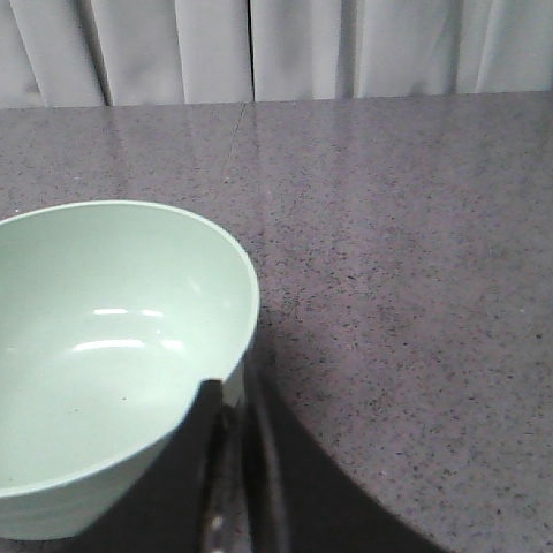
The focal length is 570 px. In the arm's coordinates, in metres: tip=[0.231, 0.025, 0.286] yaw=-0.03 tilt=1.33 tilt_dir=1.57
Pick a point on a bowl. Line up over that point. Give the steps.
Bowl: at (38, 356)
Going straight down, the gripper lands: below the image
Error right in the image ≈ -0.139 m
Error up in the image ≈ 0.183 m
Image right, in the arm's axes = (cos(yaw), sin(yaw)) = (cos(-0.03), sin(-0.03)) = (1.000, -0.030)
Image up, in the arm's axes = (-sin(yaw), cos(yaw)) = (0.030, 1.000)
Move = error right * image right + error up * image up = -0.139 * (1.000, -0.030) + 0.183 * (0.030, 1.000) = (-0.134, 0.187) m
New position = tip + move = (0.231, 0.025) + (-0.134, 0.187) = (0.097, 0.212) m
Distance to move = sqrt((-0.134)^2 + 0.187^2) = 0.230 m
Lined up before moving (within 0.02 m)? 0.230 >= 0.02, so no
